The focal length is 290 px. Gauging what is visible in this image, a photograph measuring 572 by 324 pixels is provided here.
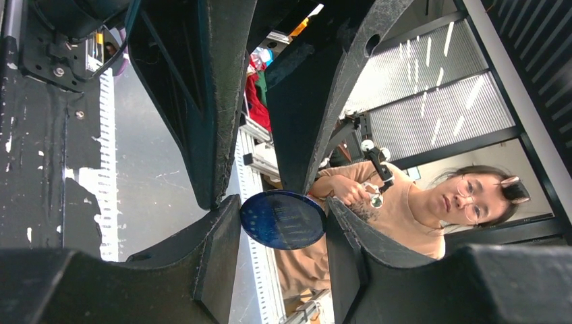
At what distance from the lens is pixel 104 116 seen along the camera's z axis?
1.350 ft

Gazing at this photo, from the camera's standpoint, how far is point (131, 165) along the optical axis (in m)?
0.43

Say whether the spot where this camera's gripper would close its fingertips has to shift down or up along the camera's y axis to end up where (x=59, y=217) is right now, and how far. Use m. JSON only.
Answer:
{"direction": "down", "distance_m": 0.042}

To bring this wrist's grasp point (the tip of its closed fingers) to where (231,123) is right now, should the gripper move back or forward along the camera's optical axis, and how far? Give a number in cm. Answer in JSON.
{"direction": "back", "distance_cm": 4.4}

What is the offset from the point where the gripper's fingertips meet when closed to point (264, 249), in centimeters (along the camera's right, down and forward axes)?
(-5.1, 19.7, 57.4)

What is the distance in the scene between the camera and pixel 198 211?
539 mm

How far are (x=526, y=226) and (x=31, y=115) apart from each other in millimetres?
3769

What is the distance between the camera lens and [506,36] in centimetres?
339.4

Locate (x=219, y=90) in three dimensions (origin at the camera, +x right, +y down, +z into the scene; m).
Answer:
(-0.022, -0.024, 0.098)

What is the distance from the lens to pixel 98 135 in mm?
391

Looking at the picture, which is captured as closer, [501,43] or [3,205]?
[3,205]

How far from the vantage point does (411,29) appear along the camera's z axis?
408.1cm

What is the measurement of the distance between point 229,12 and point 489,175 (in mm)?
944

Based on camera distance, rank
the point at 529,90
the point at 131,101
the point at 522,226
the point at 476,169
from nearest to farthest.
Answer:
the point at 131,101, the point at 476,169, the point at 522,226, the point at 529,90

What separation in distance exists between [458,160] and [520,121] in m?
0.75

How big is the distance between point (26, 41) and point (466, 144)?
3.97 m

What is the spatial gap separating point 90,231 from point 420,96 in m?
4.08

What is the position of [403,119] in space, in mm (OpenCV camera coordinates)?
(1544, -573, 3810)

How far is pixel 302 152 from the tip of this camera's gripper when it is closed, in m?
0.03

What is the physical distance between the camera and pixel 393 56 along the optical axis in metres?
4.08

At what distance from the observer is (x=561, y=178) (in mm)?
2876

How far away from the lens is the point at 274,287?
717 millimetres

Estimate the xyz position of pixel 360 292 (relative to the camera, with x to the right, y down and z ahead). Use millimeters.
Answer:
(18, 32, 70)

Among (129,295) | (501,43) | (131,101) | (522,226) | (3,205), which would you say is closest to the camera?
(129,295)

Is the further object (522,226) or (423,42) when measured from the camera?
(423,42)

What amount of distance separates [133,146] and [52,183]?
0.14 m

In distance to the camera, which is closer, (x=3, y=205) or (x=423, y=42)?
(x=3, y=205)
